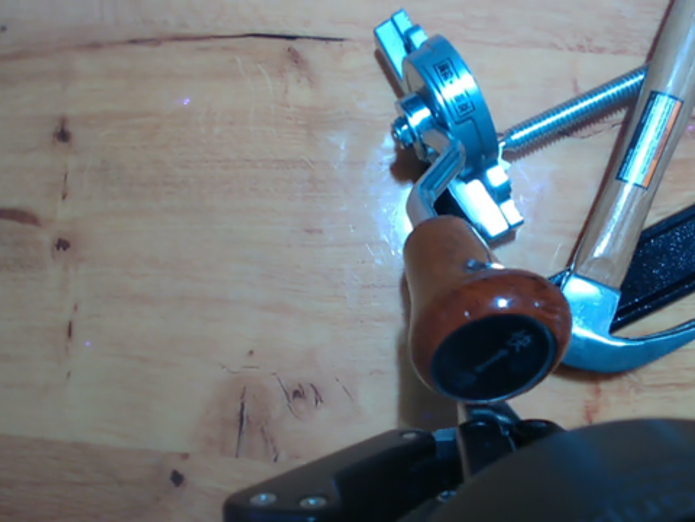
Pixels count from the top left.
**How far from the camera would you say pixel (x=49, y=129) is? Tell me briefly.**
Close to 44.6 cm.

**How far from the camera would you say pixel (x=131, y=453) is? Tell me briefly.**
Close to 41.7 cm.

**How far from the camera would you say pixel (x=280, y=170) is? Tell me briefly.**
Close to 42.9 cm.

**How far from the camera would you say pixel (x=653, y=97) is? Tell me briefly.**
Close to 36.6 cm.

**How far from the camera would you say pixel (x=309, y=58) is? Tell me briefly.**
Close to 43.5 cm.

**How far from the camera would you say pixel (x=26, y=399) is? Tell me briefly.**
Close to 42.7 cm.

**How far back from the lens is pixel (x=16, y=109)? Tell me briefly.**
Looks like 45.0 cm.

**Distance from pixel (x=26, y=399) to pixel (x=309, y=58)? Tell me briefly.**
Approximately 28.5 cm.

